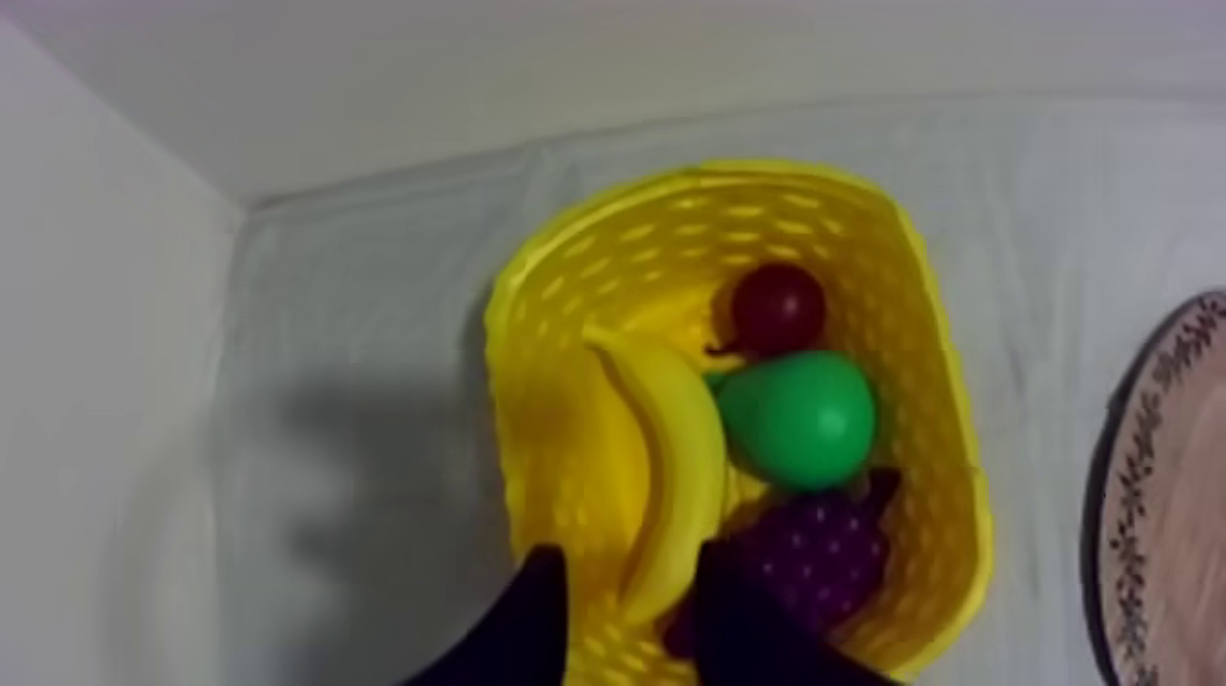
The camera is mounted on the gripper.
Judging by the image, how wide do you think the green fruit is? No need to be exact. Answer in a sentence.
I'd say 7cm.
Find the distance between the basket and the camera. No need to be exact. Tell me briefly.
Close to 35cm.
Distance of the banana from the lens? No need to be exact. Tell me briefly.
36cm or so.
